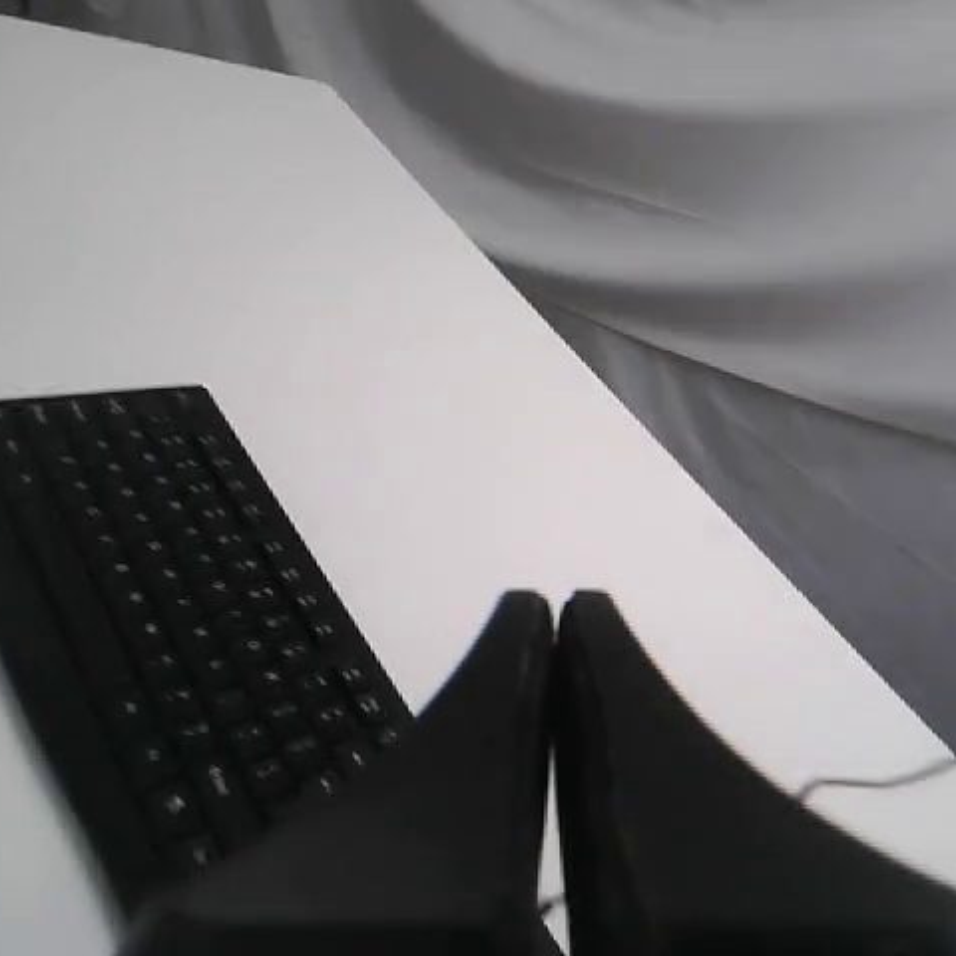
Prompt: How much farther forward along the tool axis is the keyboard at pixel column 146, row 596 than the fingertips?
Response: 30 cm.

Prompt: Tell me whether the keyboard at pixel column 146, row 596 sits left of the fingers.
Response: Yes.

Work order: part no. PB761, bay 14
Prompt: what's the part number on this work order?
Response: The part number is PB761.

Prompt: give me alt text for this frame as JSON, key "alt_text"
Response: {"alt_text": "Wrist camera view of a black keyboard on a white table with a gripper in the foreground"}

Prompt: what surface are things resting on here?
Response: a white tabletop

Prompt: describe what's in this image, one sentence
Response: A black keyboard lies on a white table next to draped grey fabric, with dark gripper fingers in the foreground and a thin cable nearby.

